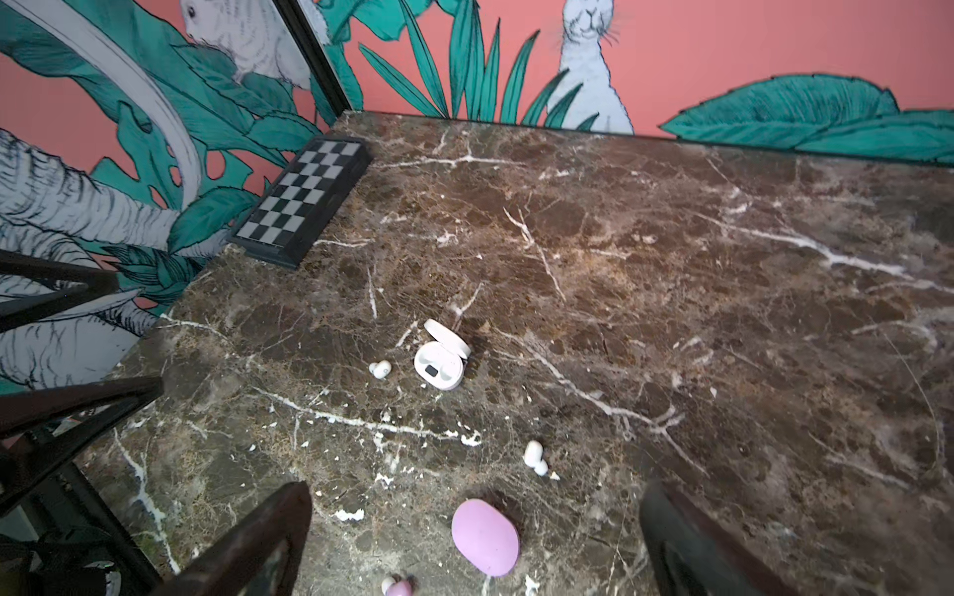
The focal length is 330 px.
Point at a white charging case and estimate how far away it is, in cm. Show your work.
Pixel: (438, 358)
Opposite edges: (432, 385), (449, 330)
Span in pixels = sqrt((449 - 432)^2 + (385 - 330)^2) = 58 px
Real span: about 6.2 cm
Distance = focal length * real span / span in pixels = 330 * 6.2 / 58 = 35.3 cm
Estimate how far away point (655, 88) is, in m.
0.468
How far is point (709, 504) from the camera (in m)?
0.271
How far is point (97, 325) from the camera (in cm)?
51.2
